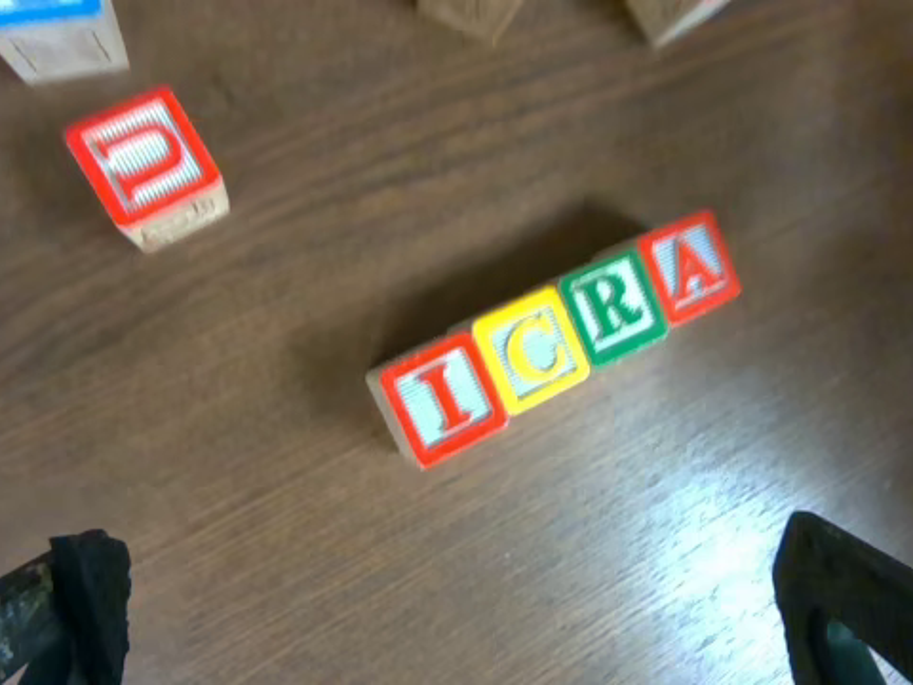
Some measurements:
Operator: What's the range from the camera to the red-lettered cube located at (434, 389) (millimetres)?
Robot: 177 millimetres
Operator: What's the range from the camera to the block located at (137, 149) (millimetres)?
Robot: 161 millimetres
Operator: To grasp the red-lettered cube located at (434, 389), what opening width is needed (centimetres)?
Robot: 3.2 centimetres
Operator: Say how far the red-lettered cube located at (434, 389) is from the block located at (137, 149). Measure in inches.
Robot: 4.0 inches
